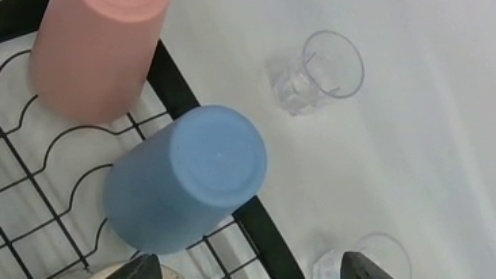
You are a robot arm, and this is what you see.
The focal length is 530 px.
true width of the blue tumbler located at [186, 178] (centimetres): 6.4
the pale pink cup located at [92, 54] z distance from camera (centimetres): 32.5
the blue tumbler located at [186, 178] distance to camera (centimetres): 28.9
